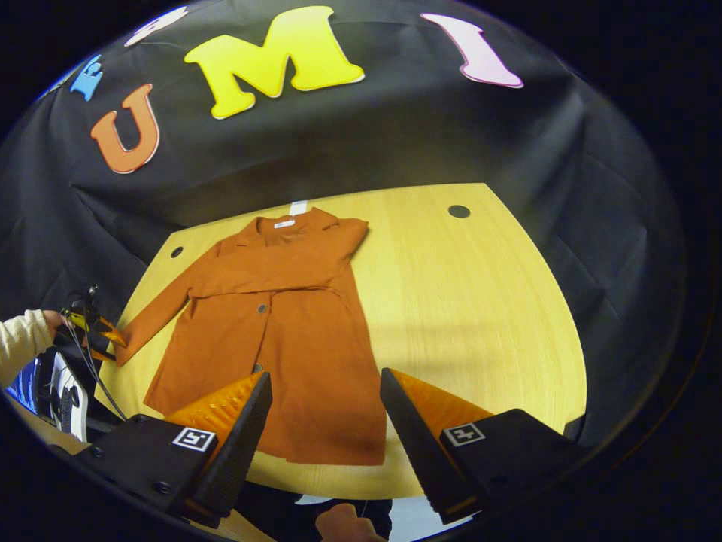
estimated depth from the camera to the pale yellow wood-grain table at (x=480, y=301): 0.368 metres
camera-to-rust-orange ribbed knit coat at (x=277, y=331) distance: 0.375 metres
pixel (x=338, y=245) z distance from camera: 0.481 metres
